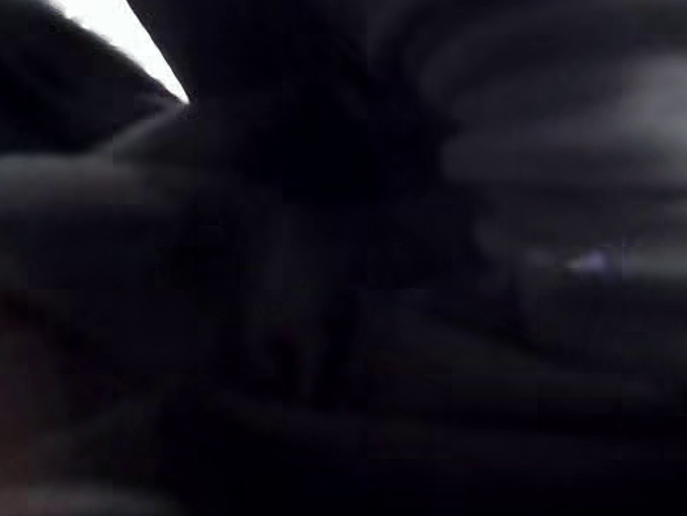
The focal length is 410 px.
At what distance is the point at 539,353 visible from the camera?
0.214ft

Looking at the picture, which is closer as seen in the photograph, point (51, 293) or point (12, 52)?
point (51, 293)

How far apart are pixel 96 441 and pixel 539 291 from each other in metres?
0.075

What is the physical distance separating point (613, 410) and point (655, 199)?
0.133 feet

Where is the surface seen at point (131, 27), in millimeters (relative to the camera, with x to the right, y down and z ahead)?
(-54, -59, 116)

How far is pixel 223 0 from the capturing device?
8.8 centimetres

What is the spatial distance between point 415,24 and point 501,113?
2.1 cm

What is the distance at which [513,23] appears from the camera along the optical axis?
0.224ft

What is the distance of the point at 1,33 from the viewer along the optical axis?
0.110 meters

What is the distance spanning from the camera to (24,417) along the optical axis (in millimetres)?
62

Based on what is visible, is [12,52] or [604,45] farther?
[12,52]

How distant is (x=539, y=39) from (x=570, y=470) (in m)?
0.066

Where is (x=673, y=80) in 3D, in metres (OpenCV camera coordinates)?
(0.054, -0.029, 0.067)

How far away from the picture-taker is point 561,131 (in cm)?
7.4

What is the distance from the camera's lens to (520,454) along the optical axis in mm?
54

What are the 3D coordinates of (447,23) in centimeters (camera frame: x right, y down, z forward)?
(1.8, -3.9, 7.1)

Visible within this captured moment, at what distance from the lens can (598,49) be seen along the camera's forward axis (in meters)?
0.067

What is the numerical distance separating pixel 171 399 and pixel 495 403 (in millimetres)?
52

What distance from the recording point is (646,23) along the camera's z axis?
0.063m

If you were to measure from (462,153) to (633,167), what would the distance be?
31 mm

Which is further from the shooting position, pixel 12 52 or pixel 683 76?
pixel 12 52
